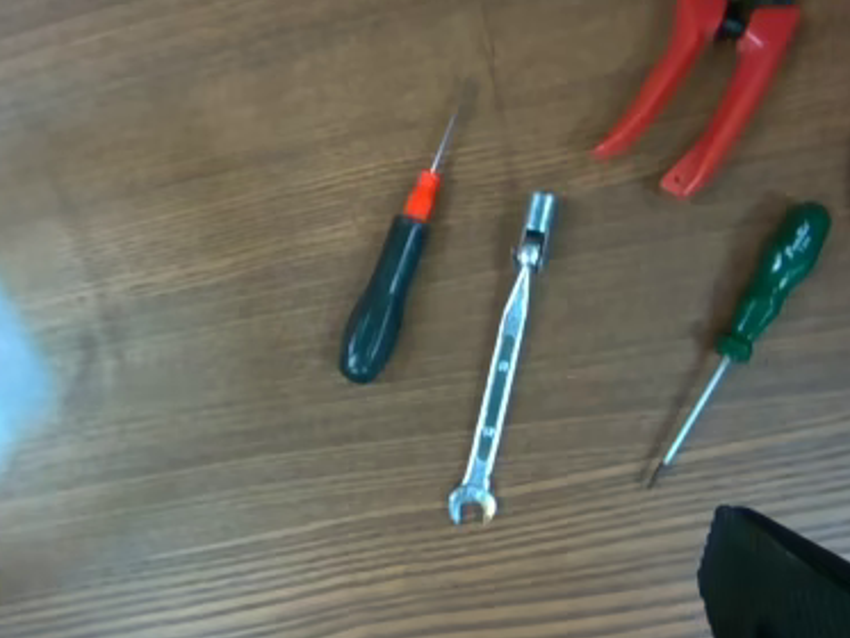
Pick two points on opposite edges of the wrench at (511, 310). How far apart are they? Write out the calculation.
Physical size ≈ 13.8 cm
Opposite edges: (472, 503), (535, 192)
Apparent size = sqrt((535 - 472)^2 + (503 - 192)^2) = 317 px
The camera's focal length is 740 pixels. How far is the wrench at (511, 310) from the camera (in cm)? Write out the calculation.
Depth = focal length * physical size / apparent size = 740 * 13.8 / 317 = 32.2 cm
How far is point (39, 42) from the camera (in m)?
0.384
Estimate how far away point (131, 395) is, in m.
0.351
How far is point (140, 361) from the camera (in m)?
0.353
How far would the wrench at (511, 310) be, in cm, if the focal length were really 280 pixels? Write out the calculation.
Depth = focal length * physical size / apparent size = 280 * 13.8 / 317 = 12.2 cm
